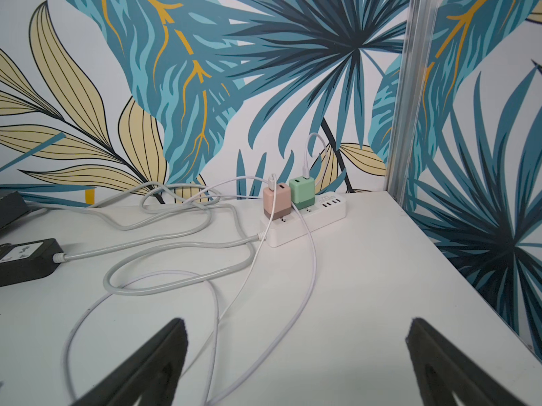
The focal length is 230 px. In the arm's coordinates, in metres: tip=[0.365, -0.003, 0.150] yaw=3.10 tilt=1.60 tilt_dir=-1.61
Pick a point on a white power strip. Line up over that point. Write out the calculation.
White power strip: pixel (322, 219)
Spot straight below the gripper: below the image
Gap right in the image ≈ 0.037 m
Gap up in the image ≈ 0.282 m
Image right, in the arm's axes = (cos(yaw), sin(yaw)) = (cos(3.10), sin(3.10)) = (-0.999, 0.042)
Image up, in the arm's axes = (-sin(yaw), cos(yaw)) = (-0.042, -0.999)
Move = gap right * image right + gap up * image up = 0.037 * (-0.999, 0.042) + 0.282 * (-0.042, -0.999) = (-0.049, -0.280) m
Target = tip + move = (0.365, -0.003) + (-0.049, -0.280) = (0.316, -0.283) m
Length of the move = sqrt((-0.049)^2 + (-0.280)^2) = 0.284 m
Lined up before the move (within 0.02 m)? 0.284 >= 0.02, so no
